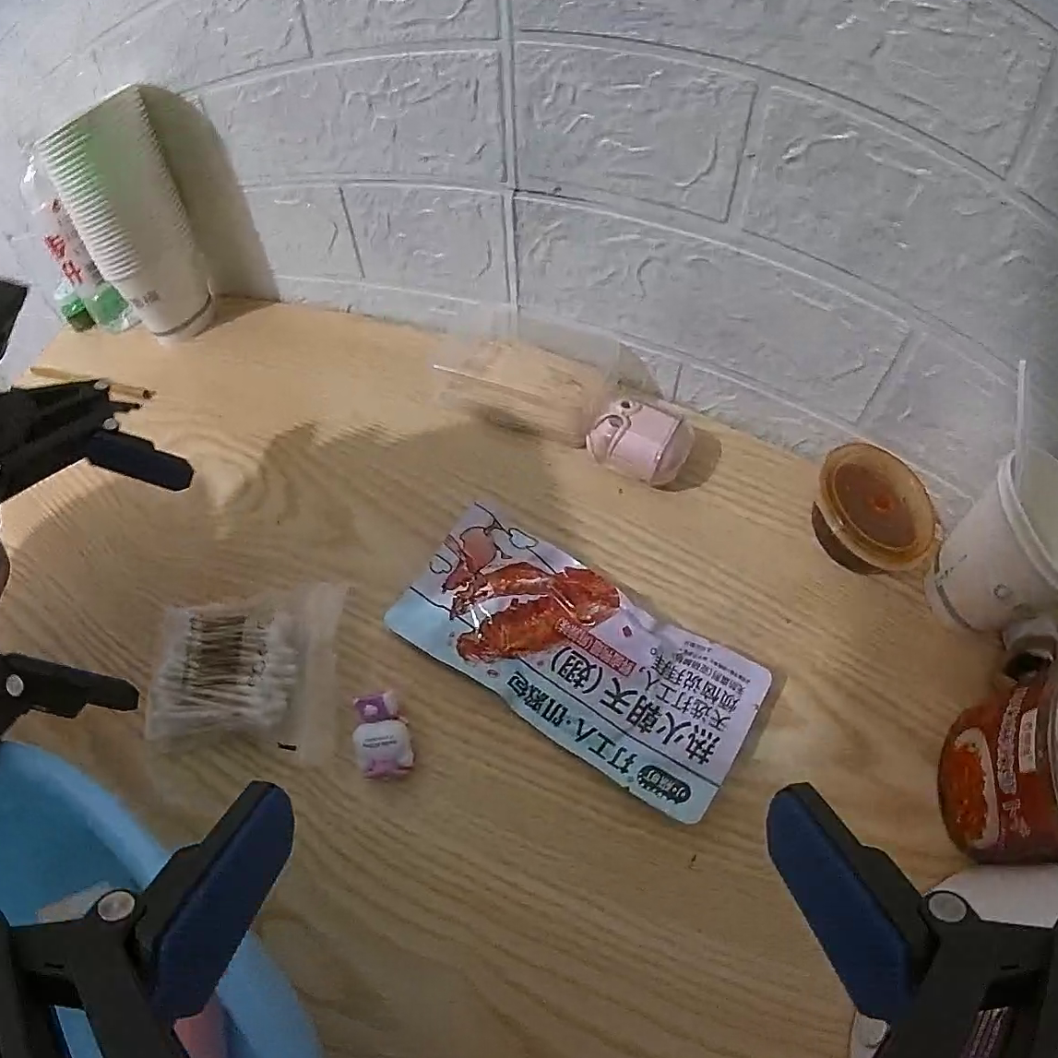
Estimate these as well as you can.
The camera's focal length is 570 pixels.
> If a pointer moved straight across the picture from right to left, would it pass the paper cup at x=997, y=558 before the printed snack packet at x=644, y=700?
yes
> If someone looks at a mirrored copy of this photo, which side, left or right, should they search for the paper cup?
left
